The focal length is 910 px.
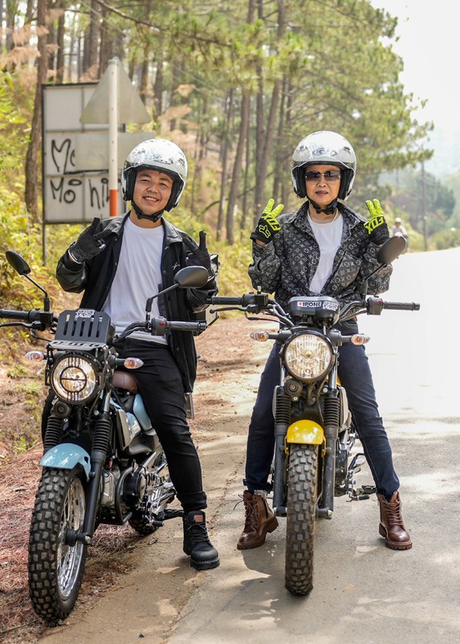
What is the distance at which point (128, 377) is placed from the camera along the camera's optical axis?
4713 mm

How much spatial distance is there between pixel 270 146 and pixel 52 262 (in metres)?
25.5

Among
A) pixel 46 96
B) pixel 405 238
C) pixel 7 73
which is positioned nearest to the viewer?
pixel 405 238

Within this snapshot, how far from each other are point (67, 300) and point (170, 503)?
8.48 metres

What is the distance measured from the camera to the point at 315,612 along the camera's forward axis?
13.6 feet

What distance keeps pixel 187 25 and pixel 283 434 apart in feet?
42.8

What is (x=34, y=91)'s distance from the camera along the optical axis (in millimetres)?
23613

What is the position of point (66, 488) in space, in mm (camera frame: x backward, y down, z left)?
(-4014, 735, 723)

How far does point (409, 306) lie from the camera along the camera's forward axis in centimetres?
475

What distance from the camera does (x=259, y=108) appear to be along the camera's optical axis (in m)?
37.9

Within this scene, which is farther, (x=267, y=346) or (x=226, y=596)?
(x=267, y=346)

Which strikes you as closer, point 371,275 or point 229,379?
point 371,275

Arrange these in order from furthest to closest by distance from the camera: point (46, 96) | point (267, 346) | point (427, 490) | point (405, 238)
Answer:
point (267, 346)
point (46, 96)
point (427, 490)
point (405, 238)

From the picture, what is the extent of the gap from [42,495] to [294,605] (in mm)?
1278

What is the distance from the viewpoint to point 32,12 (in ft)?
93.9

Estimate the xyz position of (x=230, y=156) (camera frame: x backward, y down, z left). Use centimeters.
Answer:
(-7441, -1348, 0)

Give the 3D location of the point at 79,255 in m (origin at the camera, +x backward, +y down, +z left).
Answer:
(-4.70, -0.34, 0.78)

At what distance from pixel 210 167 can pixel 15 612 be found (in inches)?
2075

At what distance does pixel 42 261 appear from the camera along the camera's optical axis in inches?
566

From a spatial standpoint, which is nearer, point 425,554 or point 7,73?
point 425,554

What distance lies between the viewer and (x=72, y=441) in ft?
14.2

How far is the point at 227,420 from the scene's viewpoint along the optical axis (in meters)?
8.57

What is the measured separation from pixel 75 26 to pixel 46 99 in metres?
45.8
